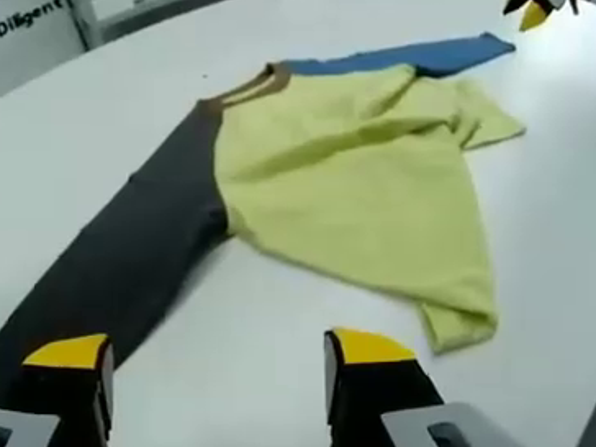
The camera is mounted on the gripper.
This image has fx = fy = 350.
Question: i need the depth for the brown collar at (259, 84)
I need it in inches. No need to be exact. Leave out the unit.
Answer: 17

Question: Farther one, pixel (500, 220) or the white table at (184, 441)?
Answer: pixel (500, 220)

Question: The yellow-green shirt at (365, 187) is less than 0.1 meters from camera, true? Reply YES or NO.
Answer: NO

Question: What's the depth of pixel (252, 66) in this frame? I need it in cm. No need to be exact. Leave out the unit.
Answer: 49

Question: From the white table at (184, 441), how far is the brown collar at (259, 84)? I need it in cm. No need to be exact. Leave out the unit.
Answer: 40

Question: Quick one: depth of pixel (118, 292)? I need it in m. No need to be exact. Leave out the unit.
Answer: 0.22

